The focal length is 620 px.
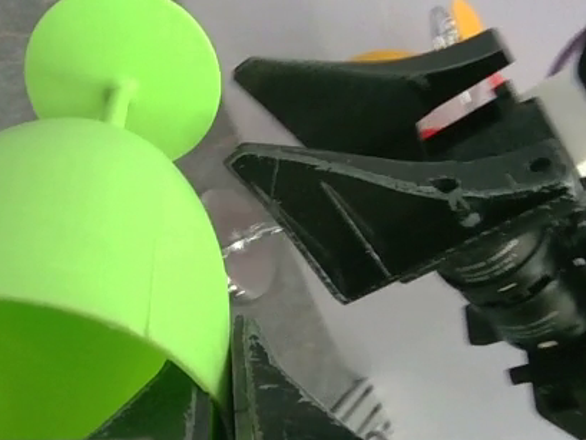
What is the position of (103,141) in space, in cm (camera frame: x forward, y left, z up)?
(13.2, 4.1, 1.7)

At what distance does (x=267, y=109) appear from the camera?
29.5cm

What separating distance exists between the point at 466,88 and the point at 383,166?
8.4 centimetres

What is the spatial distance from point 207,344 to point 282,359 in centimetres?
67.2

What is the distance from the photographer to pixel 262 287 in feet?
2.464

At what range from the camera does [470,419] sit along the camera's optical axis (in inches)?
33.69

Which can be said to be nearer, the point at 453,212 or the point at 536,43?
the point at 453,212

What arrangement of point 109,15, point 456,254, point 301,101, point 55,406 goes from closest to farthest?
point 55,406
point 109,15
point 456,254
point 301,101

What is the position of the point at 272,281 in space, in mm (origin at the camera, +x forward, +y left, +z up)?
(806, 28, -81)

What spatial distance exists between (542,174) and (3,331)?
0.605 ft

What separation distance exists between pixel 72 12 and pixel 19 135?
0.355ft

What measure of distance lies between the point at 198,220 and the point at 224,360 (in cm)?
3.7

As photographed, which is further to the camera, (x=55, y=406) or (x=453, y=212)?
(x=453, y=212)

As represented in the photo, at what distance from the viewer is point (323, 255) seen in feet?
0.844

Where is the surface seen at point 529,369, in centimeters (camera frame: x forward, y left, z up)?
(34.1, -12.6, -8.1)

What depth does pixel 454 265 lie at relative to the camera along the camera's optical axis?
0.903 feet

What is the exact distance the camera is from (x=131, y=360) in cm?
15.9

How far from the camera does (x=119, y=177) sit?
0.402 ft

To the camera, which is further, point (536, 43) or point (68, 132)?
point (536, 43)

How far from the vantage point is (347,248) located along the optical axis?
255 mm

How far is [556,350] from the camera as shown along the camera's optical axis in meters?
0.336

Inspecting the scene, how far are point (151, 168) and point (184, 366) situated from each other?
0.172 feet

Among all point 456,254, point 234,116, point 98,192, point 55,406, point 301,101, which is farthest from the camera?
point 234,116
